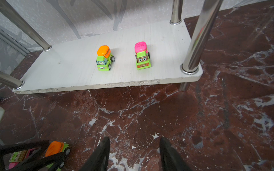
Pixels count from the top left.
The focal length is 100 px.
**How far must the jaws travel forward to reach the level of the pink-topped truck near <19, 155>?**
approx. 65 mm

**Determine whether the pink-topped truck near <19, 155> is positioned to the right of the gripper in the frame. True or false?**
false

